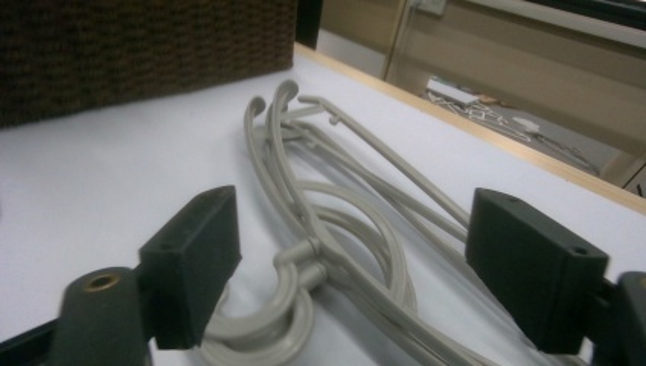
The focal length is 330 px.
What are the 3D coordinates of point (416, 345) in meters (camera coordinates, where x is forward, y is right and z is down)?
(0.189, 0.054, 0.093)

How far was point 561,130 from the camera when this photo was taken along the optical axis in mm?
2199

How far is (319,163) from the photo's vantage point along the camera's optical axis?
34.1 centimetres

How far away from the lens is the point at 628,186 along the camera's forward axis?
133.7 centimetres

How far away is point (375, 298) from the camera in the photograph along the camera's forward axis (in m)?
0.20

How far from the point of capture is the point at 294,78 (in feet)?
1.68

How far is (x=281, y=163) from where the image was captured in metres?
0.27

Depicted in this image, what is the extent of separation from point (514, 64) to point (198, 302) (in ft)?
5.58

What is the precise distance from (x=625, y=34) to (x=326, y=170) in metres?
1.42

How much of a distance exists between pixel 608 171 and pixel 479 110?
0.86 metres

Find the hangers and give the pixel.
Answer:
(320, 221)

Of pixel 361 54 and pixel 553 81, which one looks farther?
pixel 361 54

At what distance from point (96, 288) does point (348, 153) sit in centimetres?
28.3

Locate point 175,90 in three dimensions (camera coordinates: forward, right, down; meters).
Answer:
(0.409, -0.181, -0.114)

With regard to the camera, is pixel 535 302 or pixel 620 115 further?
pixel 620 115

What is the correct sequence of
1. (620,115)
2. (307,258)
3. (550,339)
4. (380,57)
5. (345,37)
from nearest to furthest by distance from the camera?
(550,339) < (307,258) < (620,115) < (345,37) < (380,57)

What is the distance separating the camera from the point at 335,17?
1.98m

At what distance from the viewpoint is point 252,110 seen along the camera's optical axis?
35.2cm
